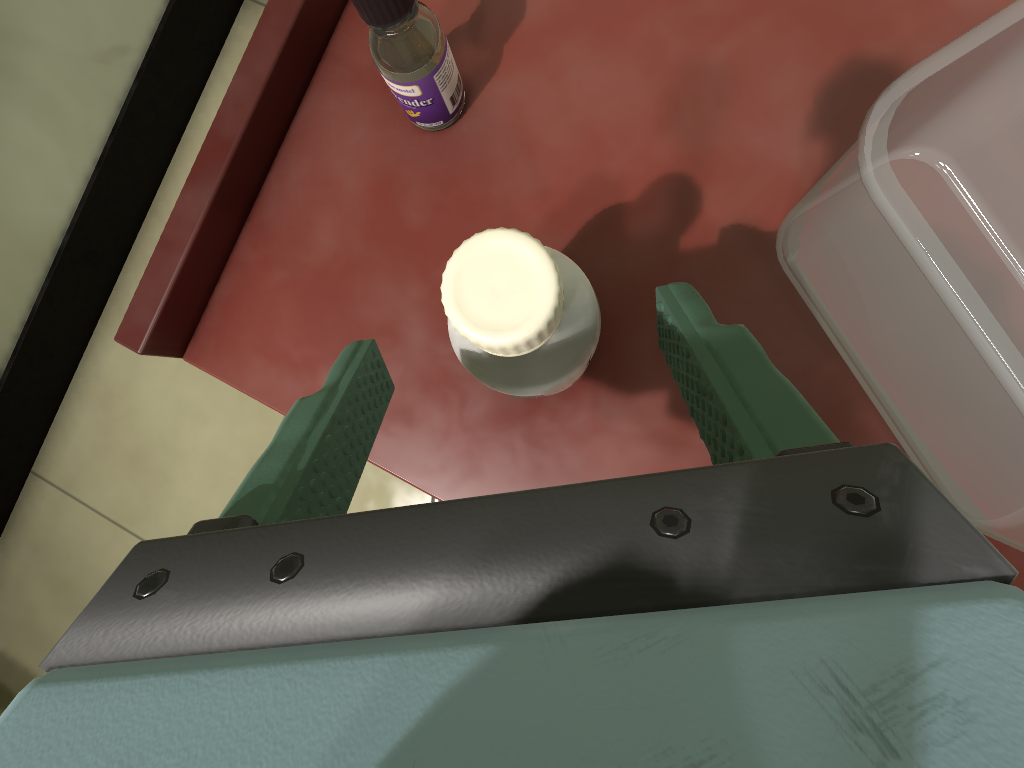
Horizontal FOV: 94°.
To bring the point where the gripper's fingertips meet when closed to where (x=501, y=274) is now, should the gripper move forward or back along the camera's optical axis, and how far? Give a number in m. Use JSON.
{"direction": "back", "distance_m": 0.049}

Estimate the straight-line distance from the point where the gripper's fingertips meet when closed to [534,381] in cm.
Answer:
1.8

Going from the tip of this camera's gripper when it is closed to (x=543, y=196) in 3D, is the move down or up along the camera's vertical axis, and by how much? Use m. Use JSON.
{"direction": "up", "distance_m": 0.080}

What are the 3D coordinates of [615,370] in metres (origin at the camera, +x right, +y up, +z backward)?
(0.050, 0.007, -0.234)

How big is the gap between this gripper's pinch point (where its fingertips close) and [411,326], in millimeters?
110

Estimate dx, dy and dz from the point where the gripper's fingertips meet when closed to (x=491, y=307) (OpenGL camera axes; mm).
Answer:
(-6, 3, 48)

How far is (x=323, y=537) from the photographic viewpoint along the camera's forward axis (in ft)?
0.223

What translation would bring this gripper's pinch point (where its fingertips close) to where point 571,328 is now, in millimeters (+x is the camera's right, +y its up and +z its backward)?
(15, 2, 18)

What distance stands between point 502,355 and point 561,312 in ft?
0.059

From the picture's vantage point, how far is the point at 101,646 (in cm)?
6.1

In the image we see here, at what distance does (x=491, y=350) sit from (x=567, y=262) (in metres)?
0.047

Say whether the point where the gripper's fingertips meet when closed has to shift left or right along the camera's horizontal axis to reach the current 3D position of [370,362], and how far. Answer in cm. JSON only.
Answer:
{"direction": "left", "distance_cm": 4.4}

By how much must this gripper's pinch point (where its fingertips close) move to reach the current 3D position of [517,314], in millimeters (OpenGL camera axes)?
(0, 1, 49)

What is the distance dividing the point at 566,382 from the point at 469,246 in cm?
6.2

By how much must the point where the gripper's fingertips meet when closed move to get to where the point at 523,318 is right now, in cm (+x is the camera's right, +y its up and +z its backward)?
(0.1, 0.0, 4.9)

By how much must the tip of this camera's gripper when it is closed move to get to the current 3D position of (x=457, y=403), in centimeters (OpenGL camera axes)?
(-2.9, -2.4, -9.1)

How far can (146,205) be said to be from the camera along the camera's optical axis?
728mm

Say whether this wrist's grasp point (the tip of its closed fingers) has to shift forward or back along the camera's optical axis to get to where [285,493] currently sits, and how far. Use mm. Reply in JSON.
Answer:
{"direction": "back", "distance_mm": 54}

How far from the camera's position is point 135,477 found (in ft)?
2.397

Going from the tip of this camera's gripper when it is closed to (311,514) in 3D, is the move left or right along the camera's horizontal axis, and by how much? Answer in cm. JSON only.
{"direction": "left", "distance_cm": 4.4}
